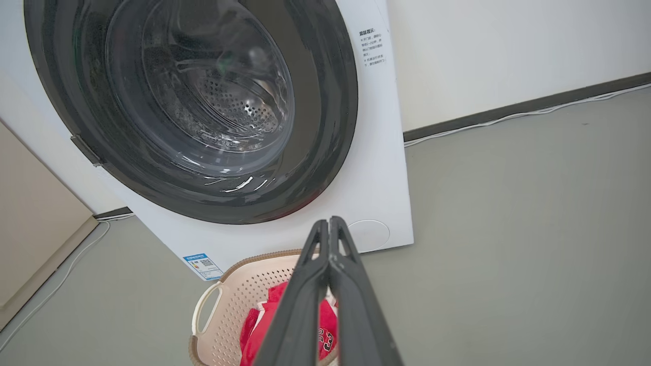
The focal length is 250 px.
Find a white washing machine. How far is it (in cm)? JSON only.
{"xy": [225, 97], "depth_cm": 48.0}
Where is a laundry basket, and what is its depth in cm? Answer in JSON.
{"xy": [263, 271], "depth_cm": 61.9}
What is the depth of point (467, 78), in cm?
95.9
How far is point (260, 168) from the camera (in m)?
0.517
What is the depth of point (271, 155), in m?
0.505
